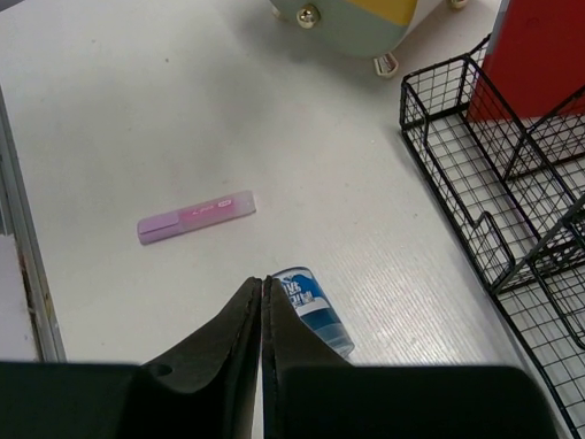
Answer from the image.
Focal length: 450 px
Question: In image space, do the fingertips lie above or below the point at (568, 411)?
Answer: above

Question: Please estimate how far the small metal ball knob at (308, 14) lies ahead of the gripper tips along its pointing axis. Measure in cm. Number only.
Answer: 37.0

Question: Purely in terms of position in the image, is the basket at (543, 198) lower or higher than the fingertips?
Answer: higher

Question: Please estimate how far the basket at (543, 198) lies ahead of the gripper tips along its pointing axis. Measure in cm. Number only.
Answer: 19.4

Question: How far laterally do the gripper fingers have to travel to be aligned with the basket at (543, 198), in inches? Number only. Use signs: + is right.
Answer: 9.2

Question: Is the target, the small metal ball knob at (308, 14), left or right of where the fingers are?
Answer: right

